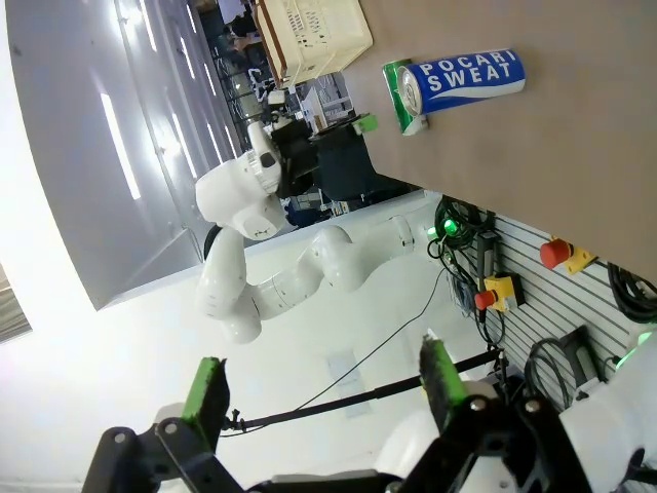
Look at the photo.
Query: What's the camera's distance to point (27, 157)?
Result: 163.7 cm.
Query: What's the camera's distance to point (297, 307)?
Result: 211.1 cm.
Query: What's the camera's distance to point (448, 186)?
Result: 65.2 cm.
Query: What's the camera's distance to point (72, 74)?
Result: 219.0 cm.
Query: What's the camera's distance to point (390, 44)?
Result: 63.1 cm.
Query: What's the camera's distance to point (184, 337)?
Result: 208.4 cm.
